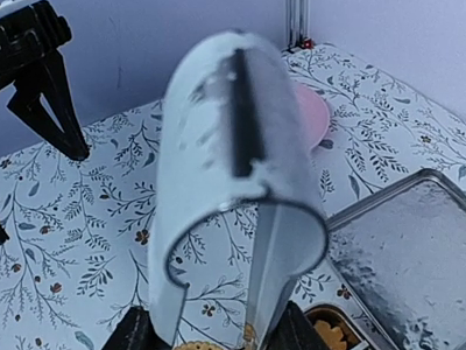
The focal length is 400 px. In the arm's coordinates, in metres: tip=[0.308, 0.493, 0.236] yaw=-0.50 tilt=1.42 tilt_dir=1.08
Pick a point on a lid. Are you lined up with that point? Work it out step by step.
Lid: pixel (432, 271)
Spot straight below the gripper: below the picture
Gap right in the picture ≈ 0.191 m
Gap up in the picture ≈ 0.130 m
Picture right, in the arm's axes = (cos(yaw), sin(yaw)) = (cos(-0.50), sin(-0.50)) = (0.878, -0.479)
Picture up, in the arm's axes = (-sin(yaw), cos(yaw)) = (0.479, 0.878)
Move = gap right × picture right + gap up × picture up = 0.191 × (0.878, -0.479) + 0.130 × (0.479, 0.878) = (0.230, 0.023) m
New position = tip + move = (0.308, 0.493) + (0.230, 0.023) = (0.538, 0.516) m
Length of the move = √(0.230² + 0.023²) = 0.231 m
Lined up (within 0.02 m)? 0.231 ≥ 0.02, so no
